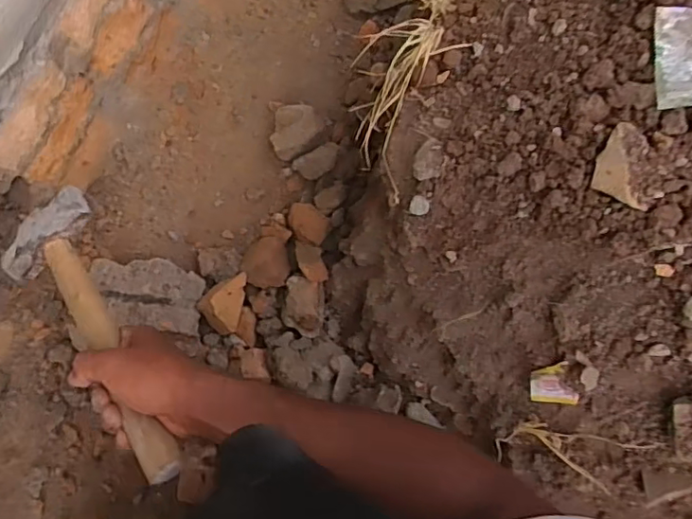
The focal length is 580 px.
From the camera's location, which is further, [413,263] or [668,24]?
[413,263]

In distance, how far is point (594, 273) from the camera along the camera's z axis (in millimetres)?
458

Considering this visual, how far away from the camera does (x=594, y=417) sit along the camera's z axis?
47.3cm

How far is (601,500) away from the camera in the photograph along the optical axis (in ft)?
1.529

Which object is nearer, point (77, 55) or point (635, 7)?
point (635, 7)

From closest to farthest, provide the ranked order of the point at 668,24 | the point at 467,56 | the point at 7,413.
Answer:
the point at 668,24 < the point at 467,56 < the point at 7,413

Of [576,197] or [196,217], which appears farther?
[196,217]

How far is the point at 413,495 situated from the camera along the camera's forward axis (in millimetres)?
371

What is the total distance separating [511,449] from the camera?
1.681 ft

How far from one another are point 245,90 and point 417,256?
0.339m

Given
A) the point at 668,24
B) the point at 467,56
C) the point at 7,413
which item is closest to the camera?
the point at 668,24

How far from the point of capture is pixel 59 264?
20.43 inches

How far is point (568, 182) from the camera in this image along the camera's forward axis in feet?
1.485

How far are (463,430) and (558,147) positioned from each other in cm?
28.1

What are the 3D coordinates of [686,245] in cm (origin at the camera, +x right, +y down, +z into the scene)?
(24.2, -1.0, 43.1)

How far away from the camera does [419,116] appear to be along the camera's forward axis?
0.541 metres

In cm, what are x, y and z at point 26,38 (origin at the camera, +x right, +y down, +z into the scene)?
(-27.5, -19.1, 48.1)

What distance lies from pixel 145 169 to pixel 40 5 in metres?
0.250

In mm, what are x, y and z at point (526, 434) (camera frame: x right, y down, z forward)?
(150, 146, 502)

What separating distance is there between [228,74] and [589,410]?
1.807ft

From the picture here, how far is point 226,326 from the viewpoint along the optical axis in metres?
0.652

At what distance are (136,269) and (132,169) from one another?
0.131m

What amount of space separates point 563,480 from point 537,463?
0.023m
